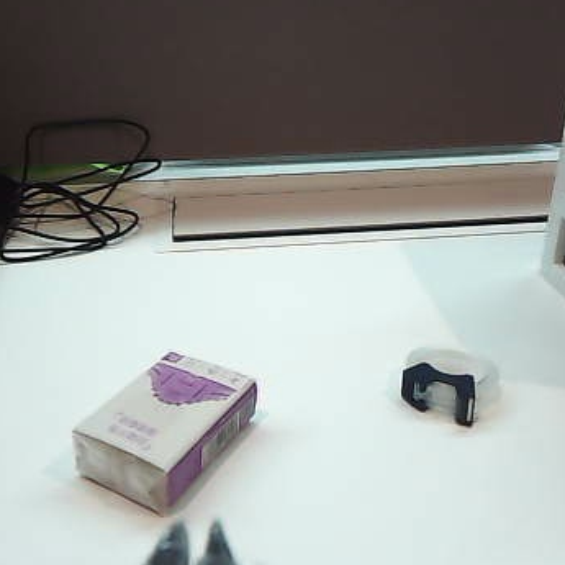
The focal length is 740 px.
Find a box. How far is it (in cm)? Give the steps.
Position in the image: (169, 423)
Opposite edges: (106, 486), (216, 365)
Apparent size = sqrt((216 - 106)^2 + (486 - 365)^2) = 164 px
Real size: about 7.6 cm
Depth = focal length * real size / apparent size = 740 * 7.6 / 164 = 34.3 cm
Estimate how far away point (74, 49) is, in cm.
61.2
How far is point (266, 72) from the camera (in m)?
0.638
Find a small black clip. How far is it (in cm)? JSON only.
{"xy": [416, 377], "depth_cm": 38.0}
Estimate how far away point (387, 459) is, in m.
0.349
